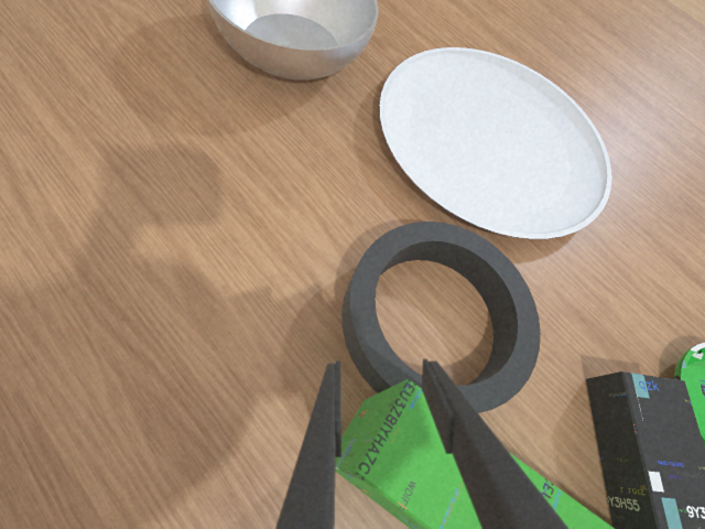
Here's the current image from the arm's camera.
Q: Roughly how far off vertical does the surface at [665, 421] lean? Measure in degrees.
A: 90°.
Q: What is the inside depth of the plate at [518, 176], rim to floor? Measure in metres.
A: 0.010 m.
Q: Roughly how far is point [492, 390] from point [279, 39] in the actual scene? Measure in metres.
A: 0.277 m.
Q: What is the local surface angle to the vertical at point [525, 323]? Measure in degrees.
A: 90°.
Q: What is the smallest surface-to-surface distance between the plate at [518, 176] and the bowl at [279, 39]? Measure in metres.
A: 0.025 m.
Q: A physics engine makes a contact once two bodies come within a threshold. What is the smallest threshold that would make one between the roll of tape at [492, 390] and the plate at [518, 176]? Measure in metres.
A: 0.015 m.
